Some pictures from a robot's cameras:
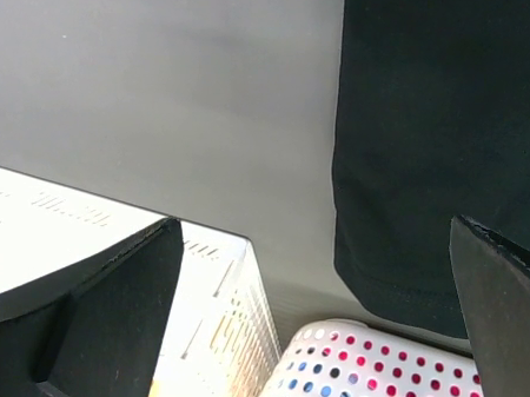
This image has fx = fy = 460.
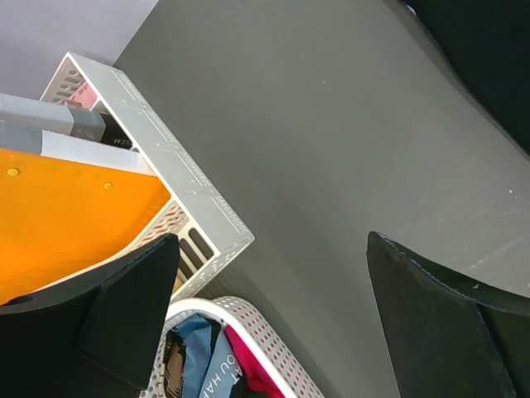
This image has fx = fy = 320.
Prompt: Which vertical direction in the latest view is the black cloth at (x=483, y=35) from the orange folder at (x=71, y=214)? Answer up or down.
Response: up

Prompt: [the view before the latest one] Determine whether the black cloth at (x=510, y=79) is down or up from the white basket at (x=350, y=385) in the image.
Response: up

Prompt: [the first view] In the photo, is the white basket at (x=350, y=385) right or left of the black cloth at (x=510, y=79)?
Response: left

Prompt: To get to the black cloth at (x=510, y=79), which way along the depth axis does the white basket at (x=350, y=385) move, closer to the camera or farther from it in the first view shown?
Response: closer

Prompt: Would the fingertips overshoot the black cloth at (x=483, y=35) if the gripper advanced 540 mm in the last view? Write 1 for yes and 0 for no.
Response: 1

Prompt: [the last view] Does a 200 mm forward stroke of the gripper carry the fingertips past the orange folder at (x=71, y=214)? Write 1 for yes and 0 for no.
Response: 1

